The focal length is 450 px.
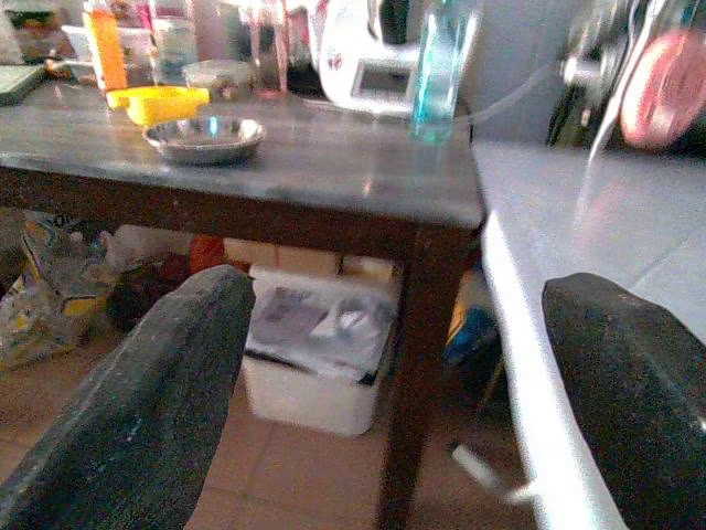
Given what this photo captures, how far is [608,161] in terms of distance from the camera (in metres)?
0.62

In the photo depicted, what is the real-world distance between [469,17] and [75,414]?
718mm

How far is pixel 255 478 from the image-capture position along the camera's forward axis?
0.92 meters

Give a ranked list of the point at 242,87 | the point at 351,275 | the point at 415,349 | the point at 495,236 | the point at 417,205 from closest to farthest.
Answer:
the point at 495,236
the point at 417,205
the point at 415,349
the point at 242,87
the point at 351,275

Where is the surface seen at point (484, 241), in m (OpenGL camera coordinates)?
(0.138, 0.019, -0.464)

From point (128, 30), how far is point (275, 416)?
0.91 meters

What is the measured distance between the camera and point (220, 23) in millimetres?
1016

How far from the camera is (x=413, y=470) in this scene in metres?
0.75

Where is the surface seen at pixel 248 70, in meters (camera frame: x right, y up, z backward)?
(-0.221, 0.400, -0.932)

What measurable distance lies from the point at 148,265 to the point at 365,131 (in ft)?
2.58

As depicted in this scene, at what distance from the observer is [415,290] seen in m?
0.55

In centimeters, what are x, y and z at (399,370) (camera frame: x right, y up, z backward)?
(6.6, -15.7, -62.3)

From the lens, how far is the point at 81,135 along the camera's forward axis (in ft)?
2.07

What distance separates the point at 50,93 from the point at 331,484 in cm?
96.6

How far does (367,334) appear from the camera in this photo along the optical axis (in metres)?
0.96

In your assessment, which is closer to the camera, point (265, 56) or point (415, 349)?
point (415, 349)

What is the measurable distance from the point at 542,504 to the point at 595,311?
15.9 centimetres

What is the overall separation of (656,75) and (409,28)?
0.42 meters

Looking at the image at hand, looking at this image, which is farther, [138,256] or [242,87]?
[138,256]

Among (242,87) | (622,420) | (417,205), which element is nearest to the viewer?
(622,420)

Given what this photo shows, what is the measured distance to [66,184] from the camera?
56.0cm

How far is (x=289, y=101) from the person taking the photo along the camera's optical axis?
917 mm

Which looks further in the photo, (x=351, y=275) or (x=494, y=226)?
(x=351, y=275)
